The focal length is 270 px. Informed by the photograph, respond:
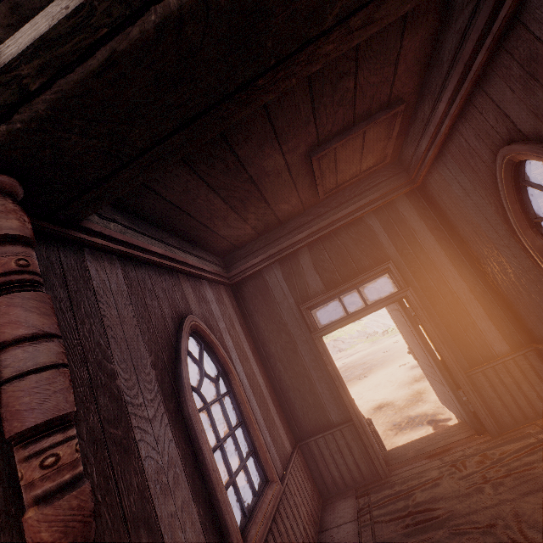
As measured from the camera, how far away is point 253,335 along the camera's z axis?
4.95 m

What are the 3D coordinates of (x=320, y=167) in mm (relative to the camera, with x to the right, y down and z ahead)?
(678, -1444, 3771)

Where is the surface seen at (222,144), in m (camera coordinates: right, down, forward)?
(-0.49, -1.28, 2.74)

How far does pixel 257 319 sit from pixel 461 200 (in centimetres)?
365

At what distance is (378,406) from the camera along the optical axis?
9672mm

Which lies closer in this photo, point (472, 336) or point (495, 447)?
point (495, 447)

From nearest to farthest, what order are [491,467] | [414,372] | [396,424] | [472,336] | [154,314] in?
[154,314]
[491,467]
[472,336]
[396,424]
[414,372]

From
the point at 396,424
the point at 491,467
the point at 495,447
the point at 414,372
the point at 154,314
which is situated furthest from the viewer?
the point at 414,372

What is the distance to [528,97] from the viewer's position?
2.25 metres

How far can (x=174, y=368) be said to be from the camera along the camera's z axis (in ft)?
8.56

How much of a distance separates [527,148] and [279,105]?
2242 mm

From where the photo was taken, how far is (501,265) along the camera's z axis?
365cm

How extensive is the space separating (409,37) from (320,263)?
3.11 meters

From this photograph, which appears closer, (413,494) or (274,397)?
(413,494)

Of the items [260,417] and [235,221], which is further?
[235,221]

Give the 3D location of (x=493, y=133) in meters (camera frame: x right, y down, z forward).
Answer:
(2.24, -1.39, 2.74)

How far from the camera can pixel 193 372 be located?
101 ft

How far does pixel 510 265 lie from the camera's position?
350 cm

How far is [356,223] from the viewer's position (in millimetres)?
4801

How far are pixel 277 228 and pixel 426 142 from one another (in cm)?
263

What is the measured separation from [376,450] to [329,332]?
184 centimetres

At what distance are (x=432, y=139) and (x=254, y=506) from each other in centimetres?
478

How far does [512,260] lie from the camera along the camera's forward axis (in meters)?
3.41
